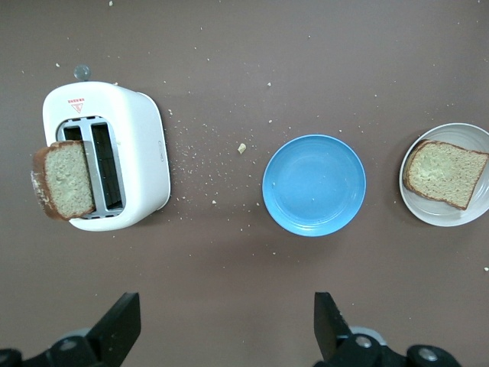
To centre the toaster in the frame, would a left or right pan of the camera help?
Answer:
left
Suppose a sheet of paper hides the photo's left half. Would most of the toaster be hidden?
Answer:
yes
